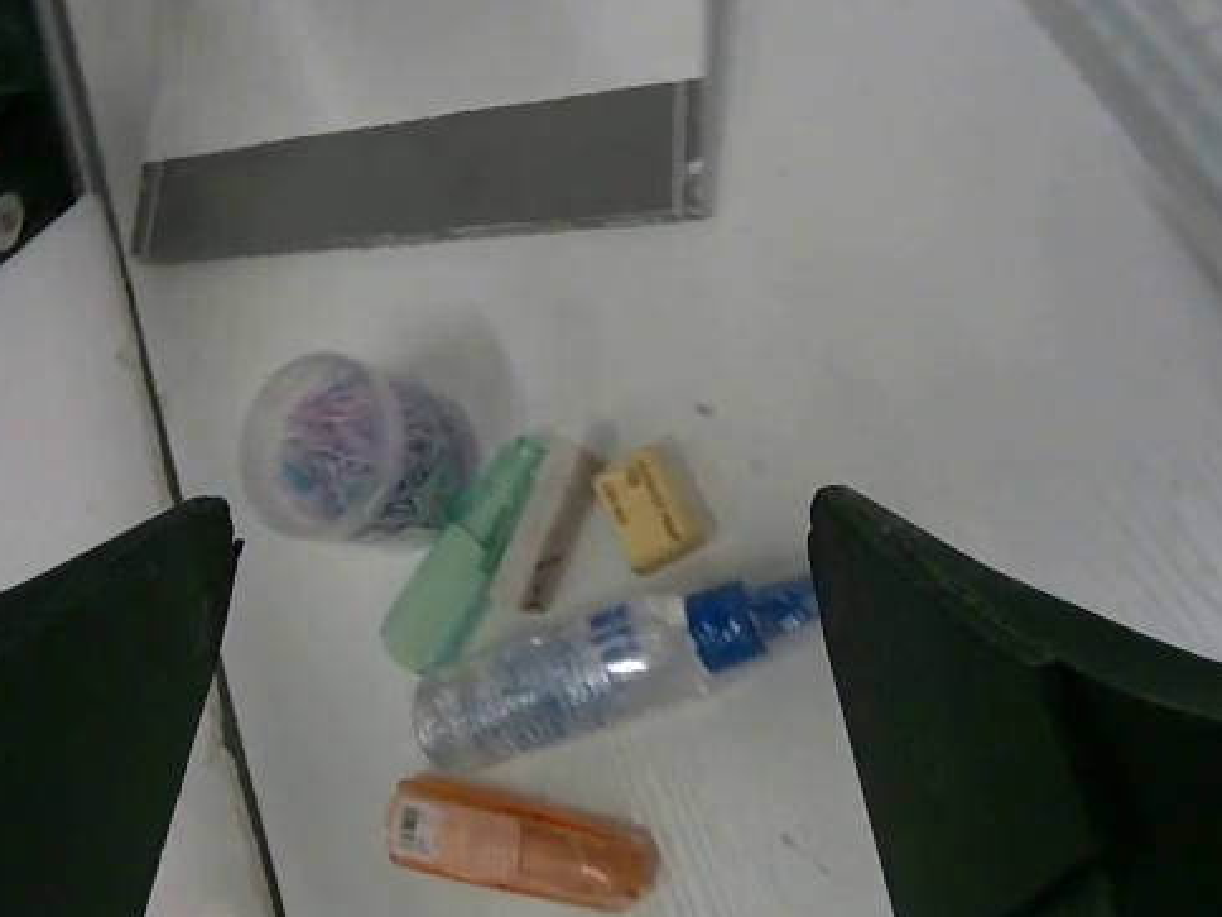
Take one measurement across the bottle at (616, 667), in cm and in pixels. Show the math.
True size ≈ 3.1 cm
Edges: (597, 609), (632, 715)
Size in pixels = √((632 − 597)² + (715 − 609)²) = 112 px
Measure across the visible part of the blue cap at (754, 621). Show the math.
True size ≈ 1.9 cm
Edges: (742, 583), (765, 652)
Size in pixels = √((765 − 742)² + (652 − 583)²) = 73 px
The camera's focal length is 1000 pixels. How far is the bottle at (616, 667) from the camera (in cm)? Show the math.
Depth = focal length × true size / size in pixels = 1000 × 3.1 / 112 = 27.7 cm
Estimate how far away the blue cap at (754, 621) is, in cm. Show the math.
Depth = focal length × true size / size in pixels = 1000 × 1.9 / 73 = 26.0 cm
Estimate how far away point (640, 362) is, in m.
0.324
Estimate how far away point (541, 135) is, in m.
0.350
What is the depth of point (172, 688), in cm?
12.5
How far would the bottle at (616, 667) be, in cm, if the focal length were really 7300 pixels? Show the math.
Depth = focal length × true size / size in pixels = 7300 × 3.1 / 112 = 202.1 cm
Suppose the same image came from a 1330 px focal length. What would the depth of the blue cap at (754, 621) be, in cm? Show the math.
Depth = focal length × true size / size in pixels = 1330 × 1.9 / 73 = 34.6 cm
